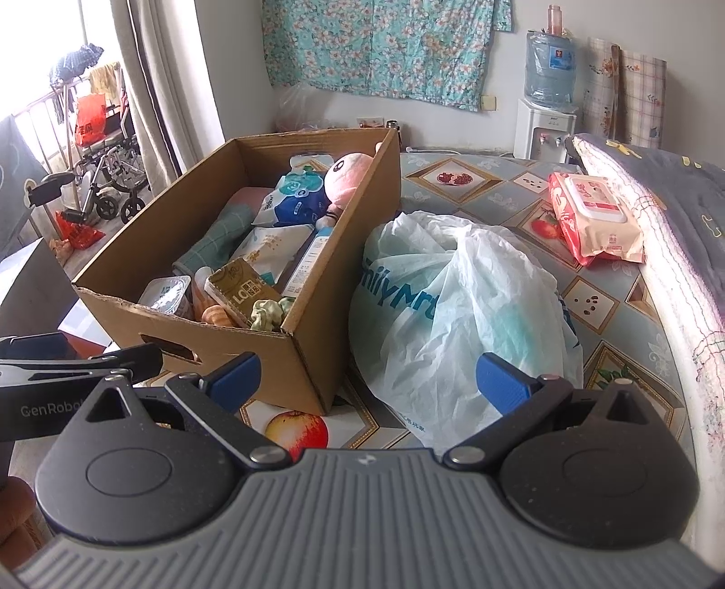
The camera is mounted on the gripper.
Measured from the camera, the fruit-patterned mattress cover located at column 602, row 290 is 13.7 in away.
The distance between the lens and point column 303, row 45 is 63.4 in.
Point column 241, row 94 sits 60.9 in from the camera.
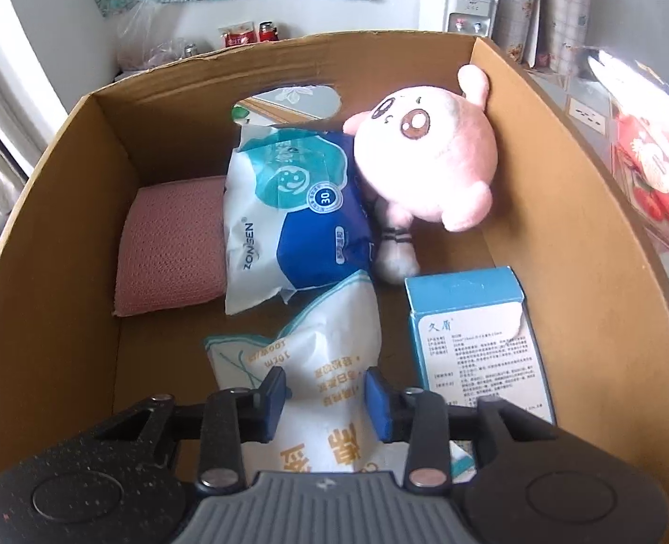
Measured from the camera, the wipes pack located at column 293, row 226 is 7.7 in away.
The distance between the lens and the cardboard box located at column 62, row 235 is 6.6 in.
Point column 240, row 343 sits 7.2 in from the camera.
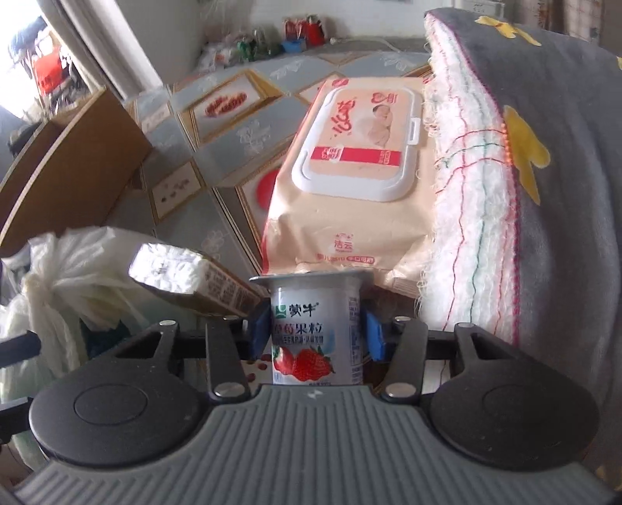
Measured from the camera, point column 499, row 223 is 4.9 in away.
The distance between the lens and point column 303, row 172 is 7.5 in.
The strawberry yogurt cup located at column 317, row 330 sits 4.7 in from the camera.
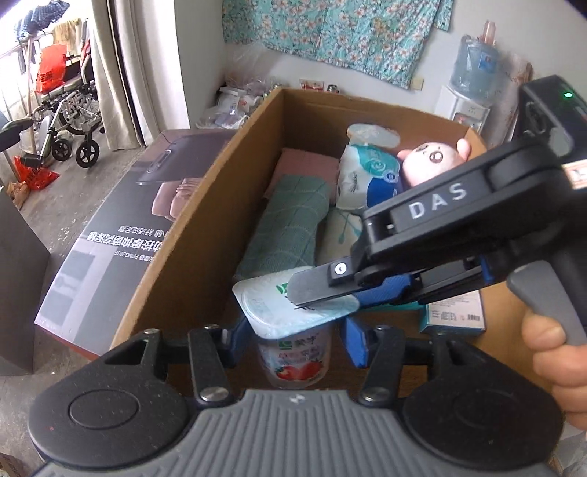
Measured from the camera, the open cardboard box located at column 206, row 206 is 7.6 in away.
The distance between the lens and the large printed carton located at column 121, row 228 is 15.0 in.
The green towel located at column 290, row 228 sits 10.2 in from the camera.
